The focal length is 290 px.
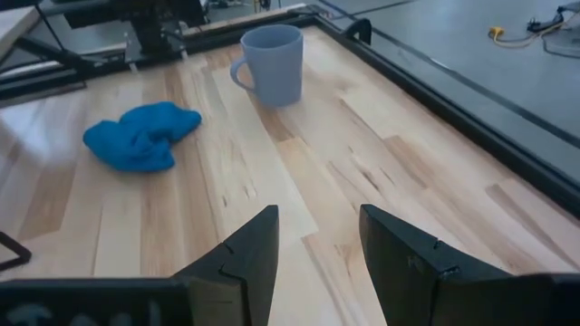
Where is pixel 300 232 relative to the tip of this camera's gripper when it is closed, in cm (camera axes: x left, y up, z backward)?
(0.1, -5.0, -18.7)

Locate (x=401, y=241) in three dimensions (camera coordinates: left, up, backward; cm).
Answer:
(-2.8, -1.9, -7.3)

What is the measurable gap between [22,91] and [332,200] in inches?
25.82

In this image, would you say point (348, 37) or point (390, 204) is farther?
point (348, 37)

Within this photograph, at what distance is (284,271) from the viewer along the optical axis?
26.8 centimetres

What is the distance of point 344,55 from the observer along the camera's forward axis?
57.2cm

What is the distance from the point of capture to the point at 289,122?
43.0cm

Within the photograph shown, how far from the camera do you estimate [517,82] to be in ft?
6.628

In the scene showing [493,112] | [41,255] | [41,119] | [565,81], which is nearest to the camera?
[41,255]

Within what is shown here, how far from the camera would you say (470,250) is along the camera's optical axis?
0.867ft

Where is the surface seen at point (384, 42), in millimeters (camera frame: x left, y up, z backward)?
(-863, 1125, -2688)

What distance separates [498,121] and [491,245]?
185.8 cm

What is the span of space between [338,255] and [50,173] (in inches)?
15.84

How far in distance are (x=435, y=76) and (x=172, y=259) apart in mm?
2357

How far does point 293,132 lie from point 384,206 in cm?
16.6

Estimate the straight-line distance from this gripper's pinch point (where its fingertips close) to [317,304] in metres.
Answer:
0.168

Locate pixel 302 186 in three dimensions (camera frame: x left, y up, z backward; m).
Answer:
(-0.013, -0.026, -0.339)

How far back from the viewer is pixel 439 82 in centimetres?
211.2

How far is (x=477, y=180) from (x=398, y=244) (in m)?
0.305

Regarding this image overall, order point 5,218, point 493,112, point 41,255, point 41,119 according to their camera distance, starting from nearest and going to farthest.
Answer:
point 41,255 < point 5,218 < point 41,119 < point 493,112

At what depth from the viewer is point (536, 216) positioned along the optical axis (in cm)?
28.3

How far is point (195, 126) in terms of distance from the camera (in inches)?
17.19

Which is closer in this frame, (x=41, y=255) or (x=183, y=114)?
(x=41, y=255)

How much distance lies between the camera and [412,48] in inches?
98.94

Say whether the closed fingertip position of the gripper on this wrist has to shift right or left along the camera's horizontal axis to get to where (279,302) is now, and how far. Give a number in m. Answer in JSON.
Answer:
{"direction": "left", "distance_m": 0.020}

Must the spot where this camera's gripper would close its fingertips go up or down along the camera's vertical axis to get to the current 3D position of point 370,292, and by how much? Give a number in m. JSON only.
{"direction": "down", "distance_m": 0.090}

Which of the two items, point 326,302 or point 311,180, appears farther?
point 311,180
